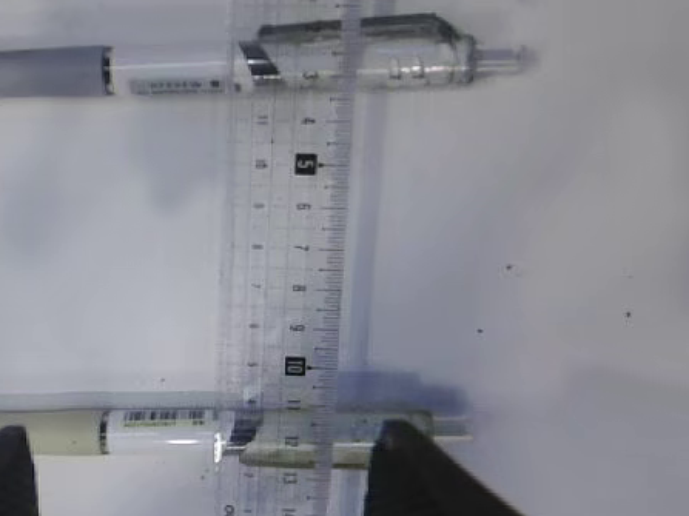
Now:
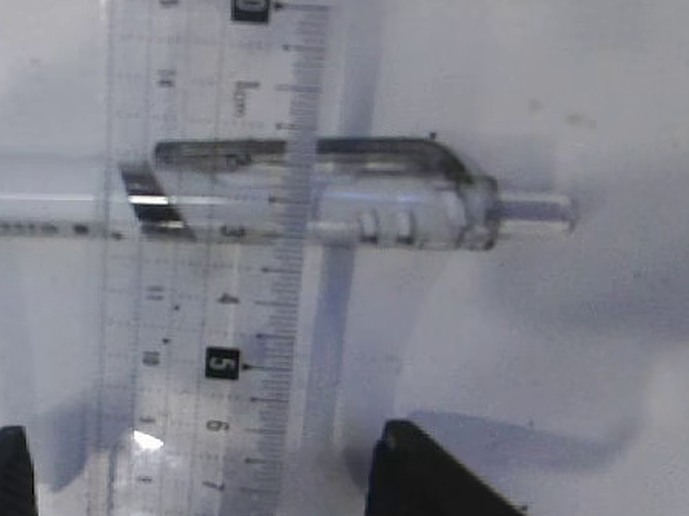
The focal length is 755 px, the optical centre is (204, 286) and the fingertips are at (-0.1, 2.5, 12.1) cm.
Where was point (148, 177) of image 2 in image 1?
[257, 48]
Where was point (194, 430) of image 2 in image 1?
[289, 211]
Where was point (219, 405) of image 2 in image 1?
[304, 193]
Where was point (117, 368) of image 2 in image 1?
[238, 172]
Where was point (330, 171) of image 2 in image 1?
[370, 34]
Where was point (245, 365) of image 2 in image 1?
[320, 164]
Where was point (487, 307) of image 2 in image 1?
[471, 125]
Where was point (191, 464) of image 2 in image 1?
[287, 234]
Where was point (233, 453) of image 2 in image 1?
[314, 225]
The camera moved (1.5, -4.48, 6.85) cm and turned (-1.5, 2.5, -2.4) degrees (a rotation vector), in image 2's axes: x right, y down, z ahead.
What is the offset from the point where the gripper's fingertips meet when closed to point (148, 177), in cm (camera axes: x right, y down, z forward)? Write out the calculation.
Match in image 1: (257, 48)
Lens distortion: small
Corrected for the turn = (257, 48) rotated by (1.5, -2.5, 2.4) degrees = (235, 28)
Shift in y = 28 - 177 = -149 px
Pixels from centre = 28 - 286 = -258 px
Depth = (focal length * move down - pixels from centre * move ahead) / shift = (755 * (-4.48) - (-258) * 6.85) / (-149) = (-3382.4 - (-1767.3)) / (-149) = -1615.1 / (-149) = 10.8 cm
Right of the camera = (x - centre x) * depth / focal length = (148 - 204) * 10.8 / 755 = -0.8 cm
Down from the camera = (y - centre y) * depth / focal length = (177 - 286) * 10.8 / 755 = -1.6 cm
From the fingertips = (right, down, depth) - fingertips = (-0.8, -1.6, 10.8) - (-0.1, 2.5, 12.1) = (-0.7, -4.1, -1.3) cm
Between the fingers? no
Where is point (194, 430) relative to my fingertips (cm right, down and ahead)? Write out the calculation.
Match in image 1: (289, 211)
Lens distortion: small
Corrected for the turn = (289, 211) rotated by (1.5, -2.5, 2.4) degrees = (259, 194)
Shift in y = 194 - 430 = -236 px
Pixels from centre = 194 - 286 = -92 px
Depth = (focal length * move down - pixels from centre * move ahead) / shift = (755 * (-4.48) - (-92) * 6.85) / (-236) = (-3382.4 - (-630.2)) / (-236) = -2752.2 / (-236) = 11.7 cm
Right of the camera = (x - centre x) * depth / focal length = (194 - 204) * 11.7 / 755 = -0.2 cm
Down from the camera = (y - centre y) * depth / focal length = (430 - 286) * 11.7 / 755 = 2.2 cm
From the fingertips = (right, down, depth) - fingertips = (-0.2, 2.2, 11.7) - (-0.1, 2.5, 12.1) = (-0.1, -0.3, -0.4) cm
Between the fingers? yes
